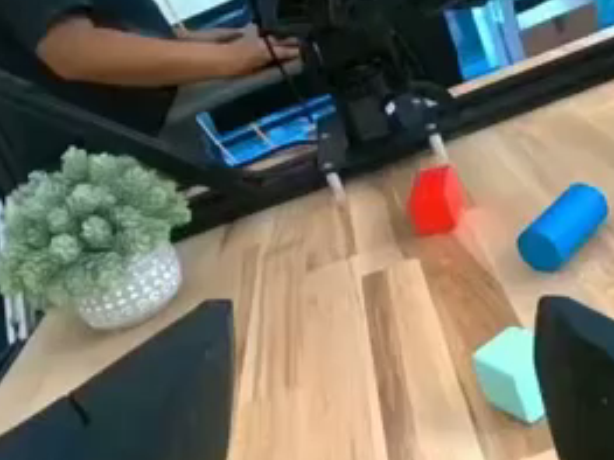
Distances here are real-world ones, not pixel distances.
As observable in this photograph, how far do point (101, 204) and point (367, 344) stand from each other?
240mm

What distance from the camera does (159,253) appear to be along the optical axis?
610 millimetres

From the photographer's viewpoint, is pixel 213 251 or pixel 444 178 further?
pixel 213 251

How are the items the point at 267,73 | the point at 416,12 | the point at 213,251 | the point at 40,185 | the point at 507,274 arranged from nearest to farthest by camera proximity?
the point at 507,274, the point at 416,12, the point at 40,185, the point at 213,251, the point at 267,73

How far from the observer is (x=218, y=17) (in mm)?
3304

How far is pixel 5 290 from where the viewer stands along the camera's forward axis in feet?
1.964

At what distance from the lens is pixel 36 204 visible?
580 millimetres

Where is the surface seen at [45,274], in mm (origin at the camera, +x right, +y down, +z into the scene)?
(-195, 33, 570)

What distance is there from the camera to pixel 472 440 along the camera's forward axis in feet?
1.187

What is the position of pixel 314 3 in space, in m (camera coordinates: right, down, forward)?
(0.005, -0.168, 0.552)

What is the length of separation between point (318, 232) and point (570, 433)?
1.869 ft

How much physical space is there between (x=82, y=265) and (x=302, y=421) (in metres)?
0.232

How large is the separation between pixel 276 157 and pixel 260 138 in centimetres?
25.7

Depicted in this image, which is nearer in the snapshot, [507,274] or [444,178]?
[507,274]

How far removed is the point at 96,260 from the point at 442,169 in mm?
274

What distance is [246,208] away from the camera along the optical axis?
2.542ft

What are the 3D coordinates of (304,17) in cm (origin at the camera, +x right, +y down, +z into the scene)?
(-0.2, -15.9, 55.8)

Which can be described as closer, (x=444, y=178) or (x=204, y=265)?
(x=444, y=178)

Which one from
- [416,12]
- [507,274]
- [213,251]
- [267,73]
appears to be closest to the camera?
[507,274]

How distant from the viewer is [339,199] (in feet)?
2.337

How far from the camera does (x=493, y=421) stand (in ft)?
1.200

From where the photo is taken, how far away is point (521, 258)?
49.0cm

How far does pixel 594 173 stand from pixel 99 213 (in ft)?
1.227
